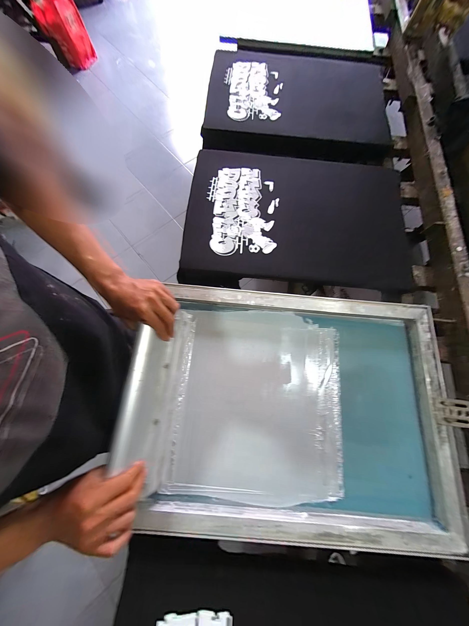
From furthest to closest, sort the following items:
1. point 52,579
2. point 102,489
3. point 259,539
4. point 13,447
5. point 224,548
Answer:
1. point 52,579
2. point 224,548
3. point 259,539
4. point 102,489
5. point 13,447

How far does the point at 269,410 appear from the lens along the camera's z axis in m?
0.421

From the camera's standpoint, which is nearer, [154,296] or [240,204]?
[154,296]

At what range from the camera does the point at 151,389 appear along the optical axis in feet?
1.144

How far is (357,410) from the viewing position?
42.6 centimetres

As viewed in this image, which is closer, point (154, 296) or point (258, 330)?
point (154, 296)

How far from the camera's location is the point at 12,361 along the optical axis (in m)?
0.162

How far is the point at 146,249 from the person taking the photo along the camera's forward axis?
79.80 inches

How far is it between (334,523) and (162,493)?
0.324 metres

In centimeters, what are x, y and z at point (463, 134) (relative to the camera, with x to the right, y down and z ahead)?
(73.9, -57.6, 64.2)

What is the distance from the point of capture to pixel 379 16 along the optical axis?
1012 mm

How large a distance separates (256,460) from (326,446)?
0.487ft

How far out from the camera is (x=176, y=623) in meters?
0.338

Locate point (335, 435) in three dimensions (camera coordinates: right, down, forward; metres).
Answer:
(0.212, 0.258, 0.419)

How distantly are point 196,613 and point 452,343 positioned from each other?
75.6cm

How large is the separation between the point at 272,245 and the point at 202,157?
0.361 meters

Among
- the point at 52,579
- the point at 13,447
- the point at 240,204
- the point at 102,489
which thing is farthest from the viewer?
the point at 52,579

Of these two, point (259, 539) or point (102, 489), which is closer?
point (102, 489)

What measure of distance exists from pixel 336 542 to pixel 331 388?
0.257 m

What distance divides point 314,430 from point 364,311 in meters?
0.289

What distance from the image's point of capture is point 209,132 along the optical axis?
2.202 feet

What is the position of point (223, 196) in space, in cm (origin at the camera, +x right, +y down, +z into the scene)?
(-3.2, -33.3, 56.7)

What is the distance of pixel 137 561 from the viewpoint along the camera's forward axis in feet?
1.172
